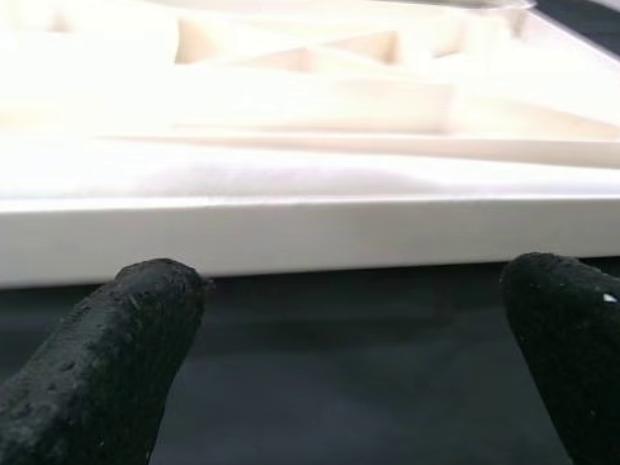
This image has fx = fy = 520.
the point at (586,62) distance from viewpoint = 369 millimeters
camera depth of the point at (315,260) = 188 millimeters
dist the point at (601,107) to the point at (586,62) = 50 millimeters
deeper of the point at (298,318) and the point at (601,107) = the point at (601,107)
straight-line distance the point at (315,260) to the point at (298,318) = 22 millimeters
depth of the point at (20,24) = 334 millimeters
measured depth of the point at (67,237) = 163 millimeters
